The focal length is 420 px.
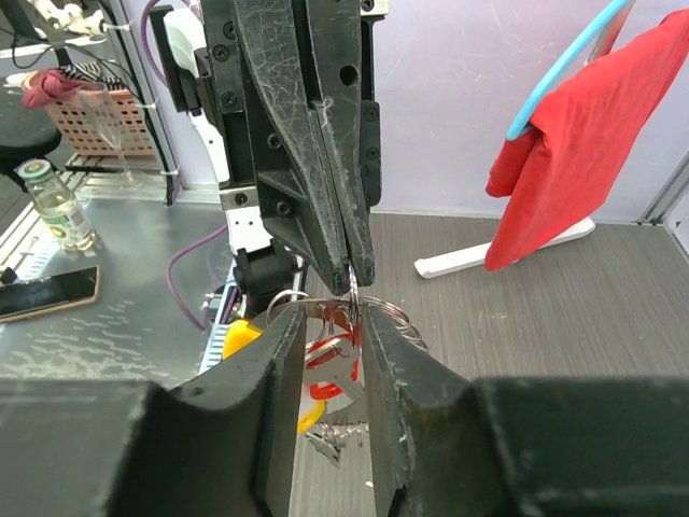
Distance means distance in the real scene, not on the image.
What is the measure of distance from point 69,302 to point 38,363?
10.9cm

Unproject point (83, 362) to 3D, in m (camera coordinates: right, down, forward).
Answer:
(-0.385, 0.149, 0.632)

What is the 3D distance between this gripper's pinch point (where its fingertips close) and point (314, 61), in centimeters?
9.4

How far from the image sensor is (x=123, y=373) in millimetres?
621

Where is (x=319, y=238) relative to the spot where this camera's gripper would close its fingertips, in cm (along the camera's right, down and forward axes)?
(-0.5, -2.7, 0.3)

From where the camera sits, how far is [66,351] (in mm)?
645

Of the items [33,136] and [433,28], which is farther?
[33,136]

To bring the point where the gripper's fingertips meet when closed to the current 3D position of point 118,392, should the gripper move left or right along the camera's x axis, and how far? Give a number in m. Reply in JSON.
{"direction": "left", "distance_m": 0.016}

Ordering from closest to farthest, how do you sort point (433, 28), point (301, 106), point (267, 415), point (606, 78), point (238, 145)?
point (267, 415), point (301, 106), point (238, 145), point (606, 78), point (433, 28)

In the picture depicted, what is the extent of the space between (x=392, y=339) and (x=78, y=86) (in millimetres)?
959

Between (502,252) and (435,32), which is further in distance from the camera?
(435,32)

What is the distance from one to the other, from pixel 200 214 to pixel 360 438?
1.784ft

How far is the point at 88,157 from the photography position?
3.229ft

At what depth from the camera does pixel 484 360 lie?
0.64 meters

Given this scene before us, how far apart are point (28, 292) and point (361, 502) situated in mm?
635

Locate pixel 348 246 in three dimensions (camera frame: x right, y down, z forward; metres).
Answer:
(0.003, -0.006, 0.143)

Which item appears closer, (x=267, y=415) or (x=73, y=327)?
(x=267, y=415)

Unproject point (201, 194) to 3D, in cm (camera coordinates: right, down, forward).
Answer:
(-28.8, -14.5, 88.7)

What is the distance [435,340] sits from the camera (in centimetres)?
66.2

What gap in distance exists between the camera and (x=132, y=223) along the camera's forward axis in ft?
2.76

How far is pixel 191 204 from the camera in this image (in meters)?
0.88

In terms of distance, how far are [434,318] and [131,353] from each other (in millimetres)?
478

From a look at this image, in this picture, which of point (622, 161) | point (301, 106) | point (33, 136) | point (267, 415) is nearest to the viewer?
point (267, 415)

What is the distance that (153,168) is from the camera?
92.3 cm

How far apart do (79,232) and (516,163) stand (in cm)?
72.9

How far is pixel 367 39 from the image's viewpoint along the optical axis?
0.18 m

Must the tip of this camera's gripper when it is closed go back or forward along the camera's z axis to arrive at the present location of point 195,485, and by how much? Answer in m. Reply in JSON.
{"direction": "back", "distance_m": 0.103}
